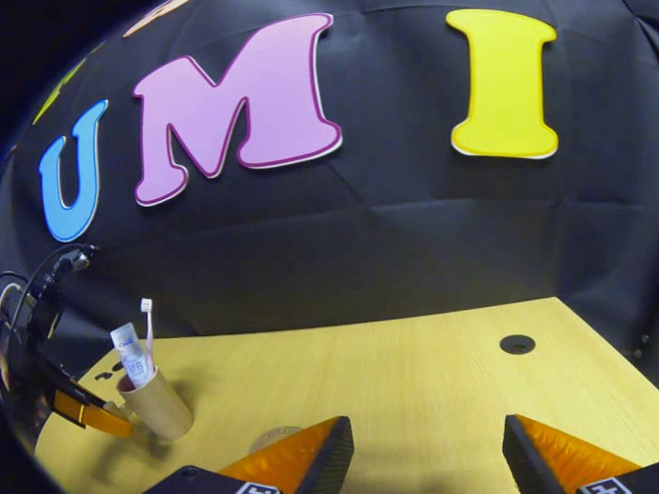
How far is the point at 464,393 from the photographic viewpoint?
29.7 cm

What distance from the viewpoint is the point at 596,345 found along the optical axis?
281mm

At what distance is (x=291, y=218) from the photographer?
46.1cm

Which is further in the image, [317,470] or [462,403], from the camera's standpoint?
[462,403]

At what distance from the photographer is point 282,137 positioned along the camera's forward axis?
16.05 inches

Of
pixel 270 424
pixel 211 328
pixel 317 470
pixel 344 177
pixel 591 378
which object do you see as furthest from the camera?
pixel 211 328

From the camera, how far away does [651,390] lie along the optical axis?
15.5cm

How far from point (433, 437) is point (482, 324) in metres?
0.26

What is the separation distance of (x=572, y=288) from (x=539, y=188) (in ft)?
0.79

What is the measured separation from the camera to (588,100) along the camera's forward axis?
28.7 centimetres

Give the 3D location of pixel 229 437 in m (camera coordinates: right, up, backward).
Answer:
(-0.157, -0.267, -0.314)

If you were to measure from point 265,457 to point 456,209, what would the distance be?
1.368 feet

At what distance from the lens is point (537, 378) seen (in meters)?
0.27

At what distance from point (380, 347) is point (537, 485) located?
413 millimetres

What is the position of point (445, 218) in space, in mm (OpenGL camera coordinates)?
(167, 51, -423)

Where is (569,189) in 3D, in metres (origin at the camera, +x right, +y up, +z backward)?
(0.356, 0.121, -0.355)

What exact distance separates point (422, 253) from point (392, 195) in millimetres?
115

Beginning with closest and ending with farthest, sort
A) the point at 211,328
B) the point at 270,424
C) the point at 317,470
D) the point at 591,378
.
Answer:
the point at 317,470 < the point at 591,378 < the point at 270,424 < the point at 211,328

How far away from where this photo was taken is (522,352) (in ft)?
1.09

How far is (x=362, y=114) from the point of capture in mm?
381

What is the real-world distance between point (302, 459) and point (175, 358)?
0.60 metres

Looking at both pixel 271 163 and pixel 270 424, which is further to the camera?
pixel 271 163

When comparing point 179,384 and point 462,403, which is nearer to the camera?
point 462,403
